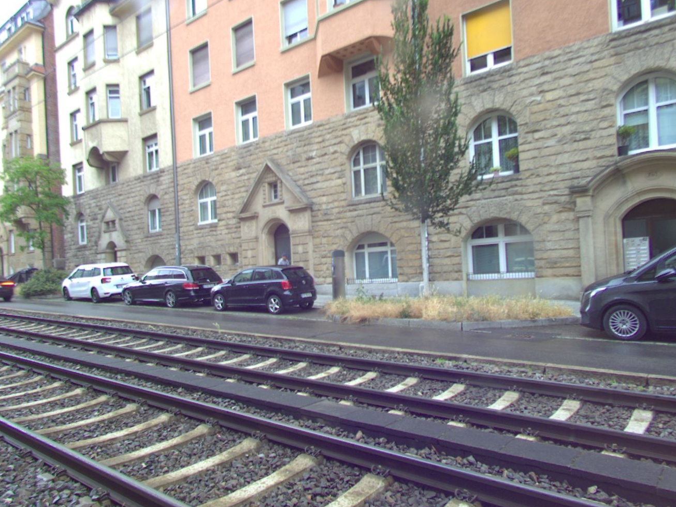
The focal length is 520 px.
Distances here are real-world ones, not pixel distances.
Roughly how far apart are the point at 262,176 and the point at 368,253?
580cm

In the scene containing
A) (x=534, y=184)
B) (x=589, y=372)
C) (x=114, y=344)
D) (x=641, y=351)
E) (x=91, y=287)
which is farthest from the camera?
(x=91, y=287)

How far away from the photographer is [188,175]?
994 inches

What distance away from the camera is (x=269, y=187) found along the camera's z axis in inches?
862

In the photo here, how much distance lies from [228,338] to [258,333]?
1.19 m

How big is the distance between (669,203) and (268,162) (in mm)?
13904

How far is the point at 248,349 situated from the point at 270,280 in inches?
263

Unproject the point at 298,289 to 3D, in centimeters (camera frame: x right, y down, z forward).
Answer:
(-122, 108, 1560)

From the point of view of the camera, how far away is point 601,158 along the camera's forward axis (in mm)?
14230

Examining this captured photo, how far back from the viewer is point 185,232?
25.5 metres

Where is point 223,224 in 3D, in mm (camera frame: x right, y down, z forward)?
(-5330, -1297, 23676)

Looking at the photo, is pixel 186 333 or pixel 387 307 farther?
pixel 387 307

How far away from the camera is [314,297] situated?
16400 millimetres

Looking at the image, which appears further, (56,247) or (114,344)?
(56,247)

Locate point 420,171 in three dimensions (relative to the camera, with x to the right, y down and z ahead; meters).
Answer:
(2.06, -2.02, 13.28)

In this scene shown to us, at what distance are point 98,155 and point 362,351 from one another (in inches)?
1059

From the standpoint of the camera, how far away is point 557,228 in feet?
48.9

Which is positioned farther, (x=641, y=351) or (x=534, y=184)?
(x=534, y=184)

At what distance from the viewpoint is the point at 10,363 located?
27.4 feet

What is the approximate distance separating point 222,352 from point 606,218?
10.8 meters

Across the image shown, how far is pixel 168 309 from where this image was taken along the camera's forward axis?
733 inches

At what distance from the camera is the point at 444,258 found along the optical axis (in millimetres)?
17023

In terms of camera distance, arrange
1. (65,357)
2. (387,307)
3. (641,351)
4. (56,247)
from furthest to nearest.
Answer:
(56,247) > (387,307) > (641,351) > (65,357)
